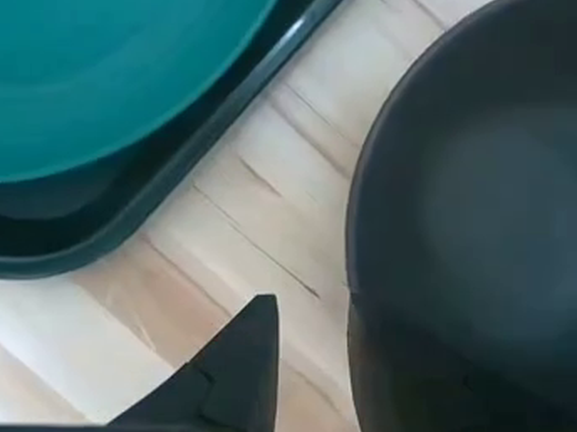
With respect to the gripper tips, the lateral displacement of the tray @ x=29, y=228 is 0.107 m to the left.
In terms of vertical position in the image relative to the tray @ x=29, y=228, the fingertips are further down.
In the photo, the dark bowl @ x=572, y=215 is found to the right of the gripper.
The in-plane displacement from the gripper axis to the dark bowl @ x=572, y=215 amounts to 0.117 m to the right and 0.020 m down.
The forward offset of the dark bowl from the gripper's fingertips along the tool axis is 0.113 m.
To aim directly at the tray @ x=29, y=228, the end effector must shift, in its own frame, down.
